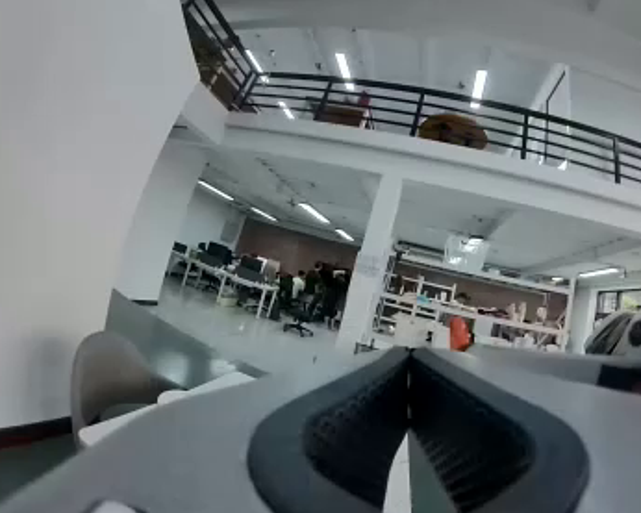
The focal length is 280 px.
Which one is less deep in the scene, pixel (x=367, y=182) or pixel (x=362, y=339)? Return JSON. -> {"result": "pixel (x=362, y=339)"}
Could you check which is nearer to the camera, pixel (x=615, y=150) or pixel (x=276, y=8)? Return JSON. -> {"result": "pixel (x=615, y=150)"}
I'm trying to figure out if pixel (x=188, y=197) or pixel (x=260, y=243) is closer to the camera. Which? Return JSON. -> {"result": "pixel (x=188, y=197)"}
